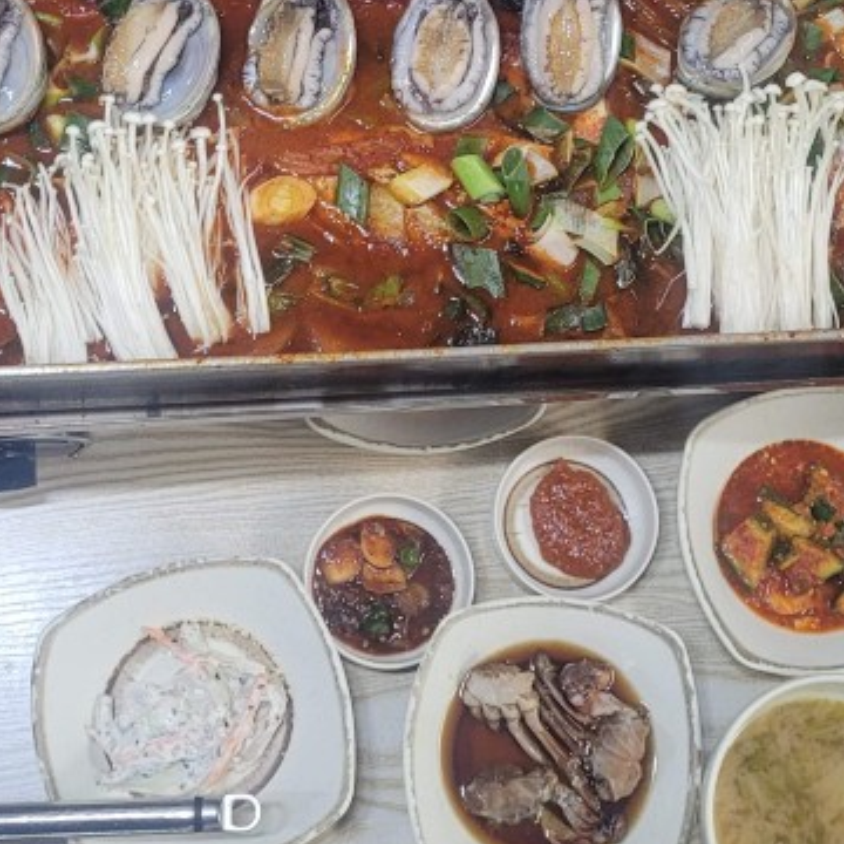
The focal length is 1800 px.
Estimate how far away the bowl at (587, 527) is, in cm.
94.5
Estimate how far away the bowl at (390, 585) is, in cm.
91.5
